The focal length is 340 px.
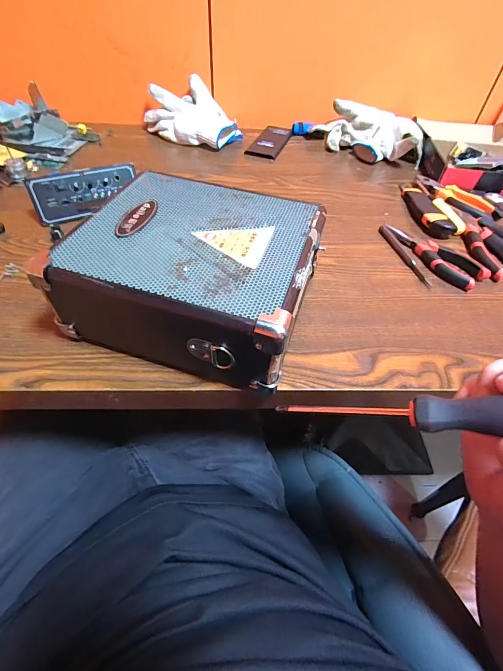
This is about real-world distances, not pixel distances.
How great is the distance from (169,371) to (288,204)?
0.748ft

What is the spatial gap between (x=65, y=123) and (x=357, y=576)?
909 mm

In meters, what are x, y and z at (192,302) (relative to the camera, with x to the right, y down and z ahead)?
(-0.049, -0.028, 0.280)

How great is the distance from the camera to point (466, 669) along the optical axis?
12.35 inches

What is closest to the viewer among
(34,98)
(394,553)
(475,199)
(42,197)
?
(394,553)

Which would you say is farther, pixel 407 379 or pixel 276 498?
pixel 276 498

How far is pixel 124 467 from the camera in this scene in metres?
0.42

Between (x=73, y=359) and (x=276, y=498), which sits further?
(x=276, y=498)

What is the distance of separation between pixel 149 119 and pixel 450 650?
931mm

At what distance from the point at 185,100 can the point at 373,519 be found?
80.9cm

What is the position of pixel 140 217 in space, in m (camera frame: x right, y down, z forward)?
(-0.116, -0.124, 0.352)

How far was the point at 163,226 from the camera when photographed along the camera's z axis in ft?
1.13

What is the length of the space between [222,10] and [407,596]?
95.0 centimetres

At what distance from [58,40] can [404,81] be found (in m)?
0.69

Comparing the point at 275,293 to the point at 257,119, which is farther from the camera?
the point at 257,119

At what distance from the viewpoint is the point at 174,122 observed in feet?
2.22

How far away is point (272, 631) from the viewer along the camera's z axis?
244mm

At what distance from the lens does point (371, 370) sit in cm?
36.0

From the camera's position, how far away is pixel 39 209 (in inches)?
18.90

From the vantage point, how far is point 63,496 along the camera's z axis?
0.40m

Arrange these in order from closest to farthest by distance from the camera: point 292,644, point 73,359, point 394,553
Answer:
1. point 292,644
2. point 73,359
3. point 394,553

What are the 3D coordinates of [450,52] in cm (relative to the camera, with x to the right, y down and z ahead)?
(40.2, -57.2, 68.0)

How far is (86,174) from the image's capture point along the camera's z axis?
1.609ft
